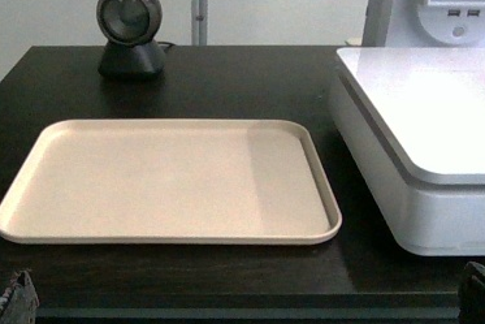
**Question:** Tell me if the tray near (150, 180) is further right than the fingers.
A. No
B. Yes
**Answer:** A

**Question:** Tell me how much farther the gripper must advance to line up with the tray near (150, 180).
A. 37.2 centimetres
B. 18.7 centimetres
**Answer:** A

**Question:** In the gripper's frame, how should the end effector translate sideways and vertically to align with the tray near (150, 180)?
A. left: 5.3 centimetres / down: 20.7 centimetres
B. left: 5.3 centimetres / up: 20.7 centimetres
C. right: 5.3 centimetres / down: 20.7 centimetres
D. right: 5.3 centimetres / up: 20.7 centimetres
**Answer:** A

